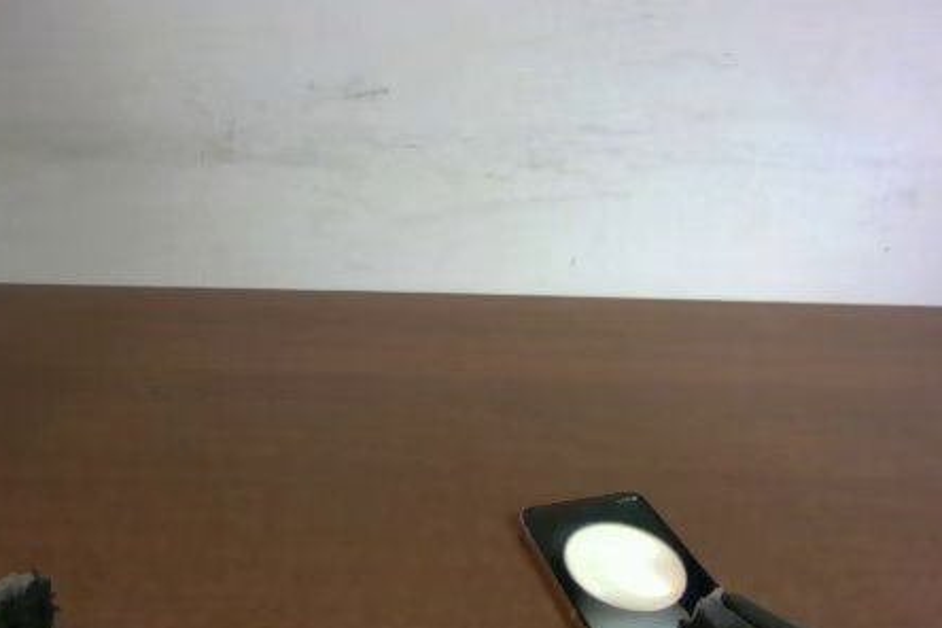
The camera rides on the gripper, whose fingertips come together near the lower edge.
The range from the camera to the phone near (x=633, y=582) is 0.319 metres.
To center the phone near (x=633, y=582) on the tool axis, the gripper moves 0.116 metres right and 0.152 metres down.
